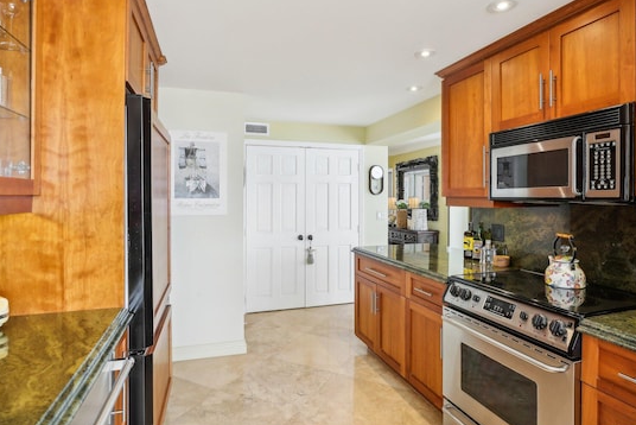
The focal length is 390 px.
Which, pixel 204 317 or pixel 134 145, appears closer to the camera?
pixel 134 145

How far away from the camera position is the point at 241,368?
10.6 feet

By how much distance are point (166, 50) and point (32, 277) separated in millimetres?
1629

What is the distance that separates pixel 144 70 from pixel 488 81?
206cm

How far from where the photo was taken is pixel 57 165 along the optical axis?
1598 millimetres

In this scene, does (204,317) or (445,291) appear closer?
(445,291)

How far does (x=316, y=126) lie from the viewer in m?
5.06

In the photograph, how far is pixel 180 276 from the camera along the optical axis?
11.2 ft

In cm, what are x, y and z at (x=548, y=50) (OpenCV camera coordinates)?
(122, -86, 204)

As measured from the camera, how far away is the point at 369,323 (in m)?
3.37

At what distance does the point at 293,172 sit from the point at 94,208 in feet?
10.7

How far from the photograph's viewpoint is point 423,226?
16.3ft

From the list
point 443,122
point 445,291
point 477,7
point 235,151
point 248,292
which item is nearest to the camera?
point 477,7

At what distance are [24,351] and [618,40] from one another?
2.60m

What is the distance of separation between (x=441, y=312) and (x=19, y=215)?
7.28ft

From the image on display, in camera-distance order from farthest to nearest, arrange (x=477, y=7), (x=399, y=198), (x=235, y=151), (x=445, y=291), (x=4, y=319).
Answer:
(x=399, y=198) > (x=235, y=151) > (x=445, y=291) > (x=477, y=7) > (x=4, y=319)

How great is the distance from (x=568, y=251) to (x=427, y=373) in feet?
3.77

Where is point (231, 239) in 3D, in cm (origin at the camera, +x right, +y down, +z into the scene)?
(-78, 24, 353)

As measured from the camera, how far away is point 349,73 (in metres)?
2.97

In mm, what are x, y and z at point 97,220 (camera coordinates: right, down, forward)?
(-919, 31, 1634)

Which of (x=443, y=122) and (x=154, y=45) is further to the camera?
(x=443, y=122)

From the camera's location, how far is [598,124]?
175 cm

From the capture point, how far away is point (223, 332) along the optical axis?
354 centimetres
